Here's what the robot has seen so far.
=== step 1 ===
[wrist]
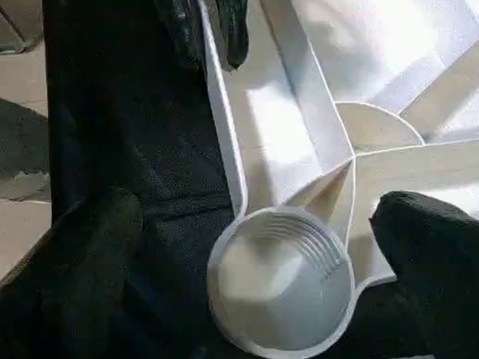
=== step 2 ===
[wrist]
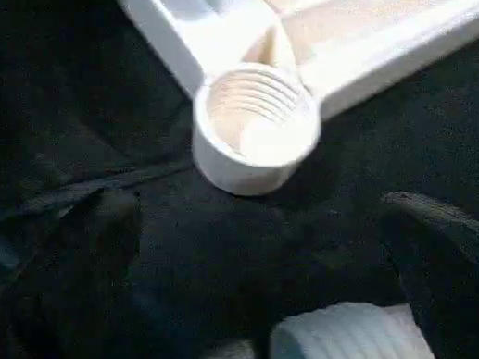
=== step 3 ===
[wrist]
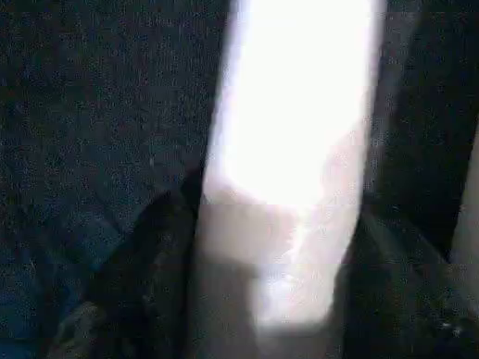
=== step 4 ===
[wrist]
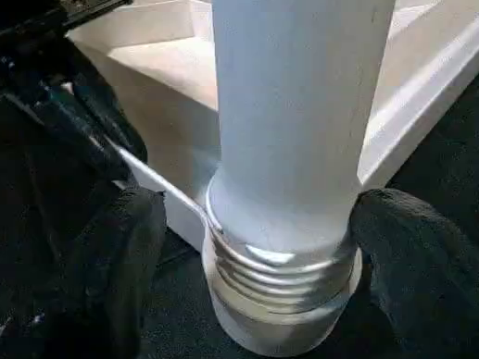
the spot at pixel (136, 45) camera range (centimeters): 34
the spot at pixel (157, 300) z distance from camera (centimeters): 16
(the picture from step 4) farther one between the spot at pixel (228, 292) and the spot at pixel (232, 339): spot at pixel (232, 339)
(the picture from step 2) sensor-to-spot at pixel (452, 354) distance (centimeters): 7
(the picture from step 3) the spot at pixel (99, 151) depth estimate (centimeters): 12
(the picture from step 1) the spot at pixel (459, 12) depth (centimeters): 25
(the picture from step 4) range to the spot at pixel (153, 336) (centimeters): 15
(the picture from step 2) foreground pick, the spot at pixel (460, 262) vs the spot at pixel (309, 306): spot at pixel (460, 262)
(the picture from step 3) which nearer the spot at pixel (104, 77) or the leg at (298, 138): leg at (298, 138)
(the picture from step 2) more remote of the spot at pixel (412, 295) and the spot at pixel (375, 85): spot at pixel (375, 85)
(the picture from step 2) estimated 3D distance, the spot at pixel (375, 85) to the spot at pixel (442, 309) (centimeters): 17
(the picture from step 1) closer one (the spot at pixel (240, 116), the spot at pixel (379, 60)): spot at pixel (240, 116)
